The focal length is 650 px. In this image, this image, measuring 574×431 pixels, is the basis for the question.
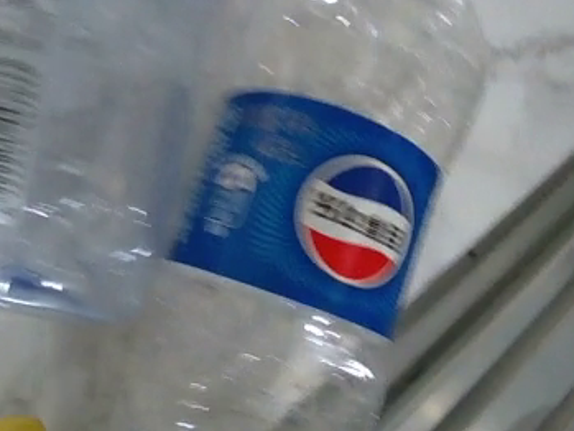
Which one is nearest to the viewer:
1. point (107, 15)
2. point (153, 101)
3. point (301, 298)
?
point (301, 298)

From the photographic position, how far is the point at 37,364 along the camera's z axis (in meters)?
0.16

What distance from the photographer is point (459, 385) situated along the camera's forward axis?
0.20 metres

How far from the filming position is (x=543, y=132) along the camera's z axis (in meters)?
0.23

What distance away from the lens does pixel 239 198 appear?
0.14 metres

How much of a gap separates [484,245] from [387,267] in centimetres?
9.4

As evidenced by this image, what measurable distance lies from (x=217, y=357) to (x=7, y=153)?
56mm

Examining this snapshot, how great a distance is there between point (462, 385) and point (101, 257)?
0.13m

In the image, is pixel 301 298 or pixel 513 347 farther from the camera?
pixel 513 347

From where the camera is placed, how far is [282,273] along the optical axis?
130mm

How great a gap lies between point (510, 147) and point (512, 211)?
0.91 inches

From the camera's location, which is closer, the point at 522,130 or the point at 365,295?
the point at 365,295

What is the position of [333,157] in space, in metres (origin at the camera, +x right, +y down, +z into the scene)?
(0.010, -0.012, 0.134)

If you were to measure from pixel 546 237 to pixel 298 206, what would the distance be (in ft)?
0.45

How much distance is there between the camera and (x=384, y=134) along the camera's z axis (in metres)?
0.14

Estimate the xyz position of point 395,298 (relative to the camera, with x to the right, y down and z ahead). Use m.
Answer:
(0.024, 0.018, 0.140)

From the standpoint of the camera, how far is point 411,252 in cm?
14.2

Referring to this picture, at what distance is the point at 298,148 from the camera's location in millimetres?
135

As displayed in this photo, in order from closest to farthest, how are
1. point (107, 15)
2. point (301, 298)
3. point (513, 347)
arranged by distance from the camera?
point (301, 298) → point (107, 15) → point (513, 347)

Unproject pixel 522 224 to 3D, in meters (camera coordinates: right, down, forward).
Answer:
(0.084, 0.003, 0.227)

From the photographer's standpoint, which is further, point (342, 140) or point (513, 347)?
point (513, 347)

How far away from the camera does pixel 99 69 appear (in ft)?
0.46

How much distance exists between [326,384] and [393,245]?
0.106 ft
